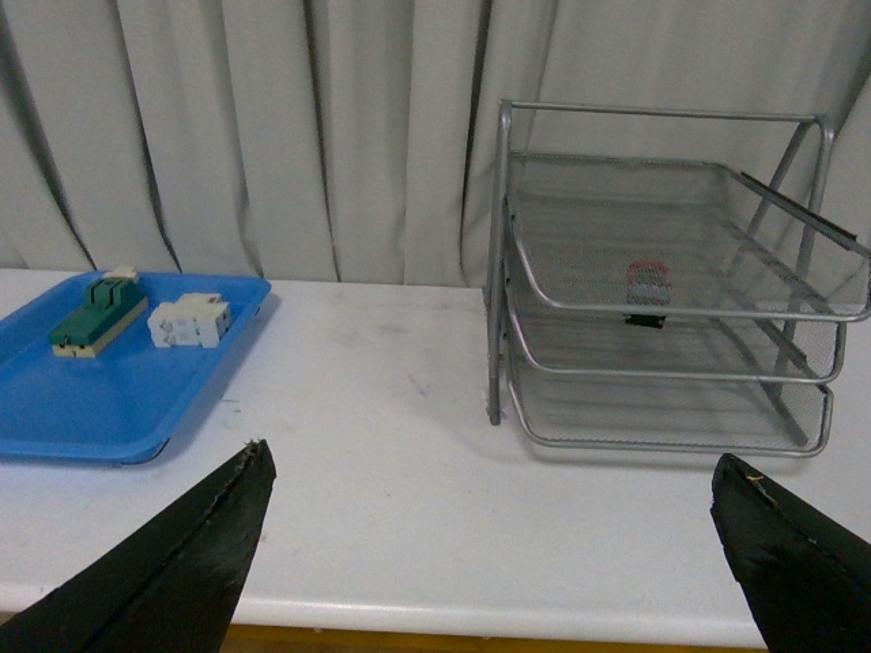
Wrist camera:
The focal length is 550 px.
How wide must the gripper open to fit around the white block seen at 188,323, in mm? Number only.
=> 86
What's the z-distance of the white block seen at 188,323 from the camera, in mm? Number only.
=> 584
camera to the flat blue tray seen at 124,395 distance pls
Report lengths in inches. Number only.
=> 20.7
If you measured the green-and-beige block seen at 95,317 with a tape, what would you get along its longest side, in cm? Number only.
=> 11.7
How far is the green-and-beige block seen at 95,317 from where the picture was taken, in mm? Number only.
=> 591
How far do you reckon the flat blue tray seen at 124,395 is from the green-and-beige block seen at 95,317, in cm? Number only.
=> 12.4
